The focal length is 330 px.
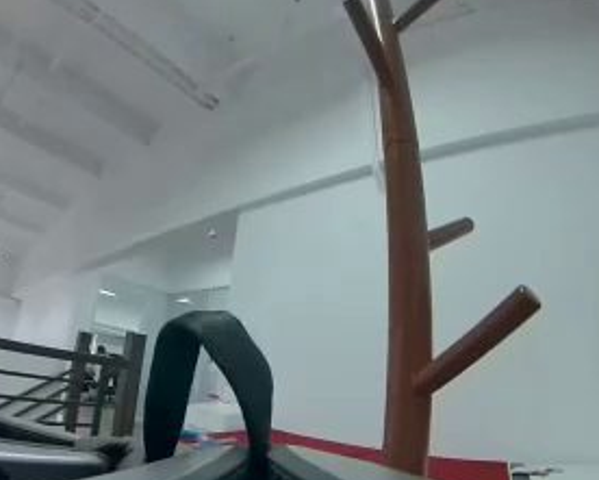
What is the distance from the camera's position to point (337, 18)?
1803mm

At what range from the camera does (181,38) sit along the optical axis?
2365 millimetres

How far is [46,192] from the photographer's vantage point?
13.654 ft

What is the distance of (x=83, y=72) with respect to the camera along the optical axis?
263.9 centimetres

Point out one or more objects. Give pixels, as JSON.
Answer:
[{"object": "black strap", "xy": [248, 374]}]

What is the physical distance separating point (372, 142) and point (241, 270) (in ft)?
3.476

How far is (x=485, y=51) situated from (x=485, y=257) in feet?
3.716

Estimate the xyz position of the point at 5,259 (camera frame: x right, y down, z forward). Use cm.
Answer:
(-544.5, 17.1, 481.5)

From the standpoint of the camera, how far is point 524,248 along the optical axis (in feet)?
3.941

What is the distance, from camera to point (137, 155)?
3520 millimetres

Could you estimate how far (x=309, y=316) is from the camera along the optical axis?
5.369 feet

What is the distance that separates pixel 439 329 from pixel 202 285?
400.1 cm

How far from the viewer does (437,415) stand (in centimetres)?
113.4

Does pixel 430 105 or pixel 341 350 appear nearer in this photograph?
pixel 341 350

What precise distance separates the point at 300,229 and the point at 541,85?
4.633 feet

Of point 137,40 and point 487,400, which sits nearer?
point 487,400

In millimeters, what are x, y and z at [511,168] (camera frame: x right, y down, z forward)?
(914, -330, 1336)
